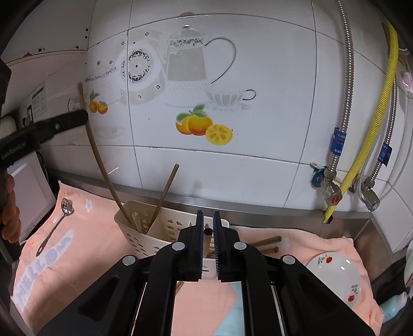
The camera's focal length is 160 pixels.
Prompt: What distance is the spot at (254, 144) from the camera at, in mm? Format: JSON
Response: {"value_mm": 260}

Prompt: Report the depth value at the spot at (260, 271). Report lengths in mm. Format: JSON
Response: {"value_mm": 61}

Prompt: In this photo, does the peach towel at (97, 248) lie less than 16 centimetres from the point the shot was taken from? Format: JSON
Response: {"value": false}

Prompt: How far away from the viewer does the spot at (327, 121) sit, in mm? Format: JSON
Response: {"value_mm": 204}

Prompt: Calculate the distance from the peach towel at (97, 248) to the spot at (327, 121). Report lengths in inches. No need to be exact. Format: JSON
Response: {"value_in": 23}

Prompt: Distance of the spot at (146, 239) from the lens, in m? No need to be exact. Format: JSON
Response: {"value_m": 0.23}

